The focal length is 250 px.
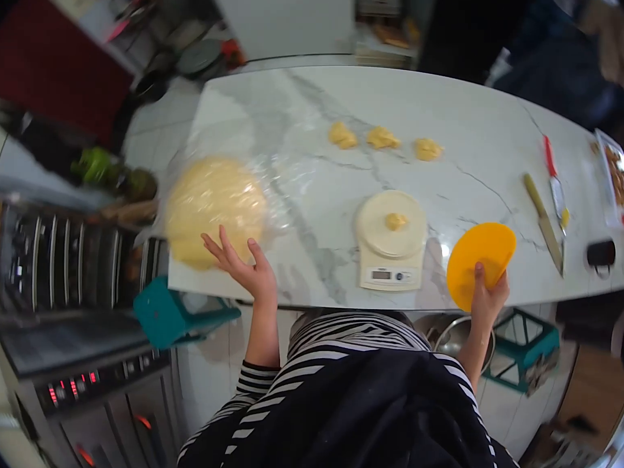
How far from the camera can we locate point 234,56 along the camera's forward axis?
56.10 inches

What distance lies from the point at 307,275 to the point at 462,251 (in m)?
0.30

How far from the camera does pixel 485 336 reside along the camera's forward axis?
0.29 metres

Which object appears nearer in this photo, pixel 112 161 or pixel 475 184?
pixel 475 184

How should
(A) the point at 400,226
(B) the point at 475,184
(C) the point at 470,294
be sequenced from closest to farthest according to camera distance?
(C) the point at 470,294
(A) the point at 400,226
(B) the point at 475,184

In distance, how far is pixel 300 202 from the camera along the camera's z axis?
1.680 ft

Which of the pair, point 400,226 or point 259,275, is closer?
point 259,275

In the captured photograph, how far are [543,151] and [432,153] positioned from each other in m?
0.40

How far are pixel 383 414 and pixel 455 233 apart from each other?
1.424 ft

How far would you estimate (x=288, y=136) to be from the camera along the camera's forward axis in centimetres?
52.7

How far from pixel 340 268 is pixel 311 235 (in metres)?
0.09

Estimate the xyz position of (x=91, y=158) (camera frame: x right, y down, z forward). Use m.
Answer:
(-1.418, -0.494, 1.078)

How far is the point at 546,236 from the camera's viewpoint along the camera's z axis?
0.41 metres

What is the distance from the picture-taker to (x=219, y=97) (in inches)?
22.42

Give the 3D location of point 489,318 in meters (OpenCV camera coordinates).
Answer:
(0.271, 0.129, 0.294)

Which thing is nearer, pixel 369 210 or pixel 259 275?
pixel 259 275

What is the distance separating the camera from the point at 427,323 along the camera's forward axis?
97.2cm

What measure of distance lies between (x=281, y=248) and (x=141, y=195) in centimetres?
132.3

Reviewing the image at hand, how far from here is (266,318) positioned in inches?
15.50

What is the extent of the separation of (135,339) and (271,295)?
3.226 ft

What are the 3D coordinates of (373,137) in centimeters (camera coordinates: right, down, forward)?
(13.0, -20.5, 49.4)

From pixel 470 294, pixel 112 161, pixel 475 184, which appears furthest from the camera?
pixel 112 161

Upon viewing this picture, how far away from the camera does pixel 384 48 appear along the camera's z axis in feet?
3.78
